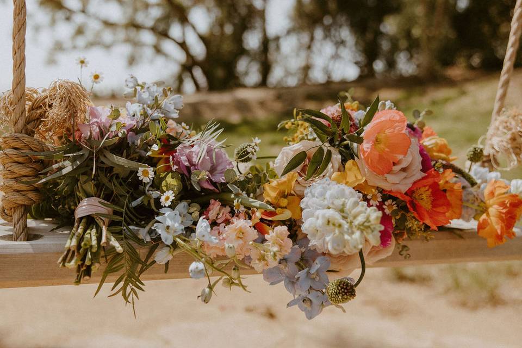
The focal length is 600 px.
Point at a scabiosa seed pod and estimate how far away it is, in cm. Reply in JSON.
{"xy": [340, 290], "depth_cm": 64.0}
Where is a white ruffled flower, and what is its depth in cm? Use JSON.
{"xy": [339, 218], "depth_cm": 59.9}
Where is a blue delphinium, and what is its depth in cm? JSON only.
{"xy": [303, 278], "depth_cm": 68.0}
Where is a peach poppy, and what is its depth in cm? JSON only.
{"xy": [385, 141], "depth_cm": 68.3}
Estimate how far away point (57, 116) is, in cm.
67.9
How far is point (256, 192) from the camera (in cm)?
74.5
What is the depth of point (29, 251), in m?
0.689
